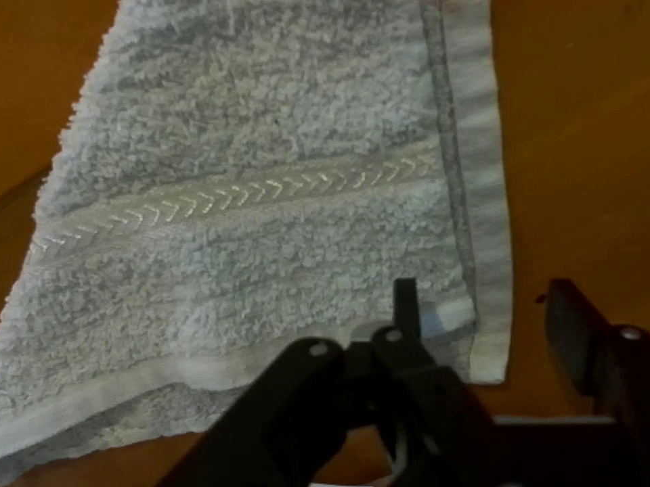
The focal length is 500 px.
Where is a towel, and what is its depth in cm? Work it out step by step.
Position in the image: (275, 178)
Edges: (31, 242), (508, 242)
Span in the image = 508 − 31 = 477 px
Physical span ≈ 16.8 cm
Distance from the camera = focal length × physical span / span in the image = 500 × 16.8 / 477 = 17.6 cm
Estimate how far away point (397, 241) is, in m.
0.179
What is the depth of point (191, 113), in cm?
15.6
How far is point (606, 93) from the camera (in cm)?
16.6
